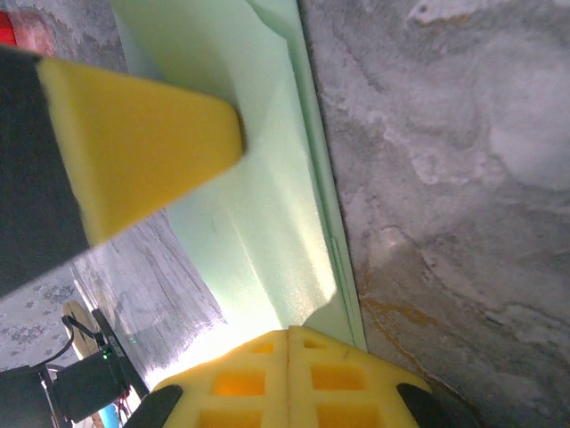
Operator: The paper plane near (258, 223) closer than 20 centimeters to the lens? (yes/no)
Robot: Yes
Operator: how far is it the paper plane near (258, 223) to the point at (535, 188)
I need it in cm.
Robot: 6.2
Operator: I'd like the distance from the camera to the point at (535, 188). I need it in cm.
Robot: 4.2
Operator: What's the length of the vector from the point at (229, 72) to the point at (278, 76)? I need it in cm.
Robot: 1.8
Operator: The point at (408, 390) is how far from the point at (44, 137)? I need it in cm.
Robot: 7.9
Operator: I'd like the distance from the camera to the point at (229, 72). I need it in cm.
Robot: 8.1
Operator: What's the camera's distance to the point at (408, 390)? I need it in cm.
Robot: 6.1
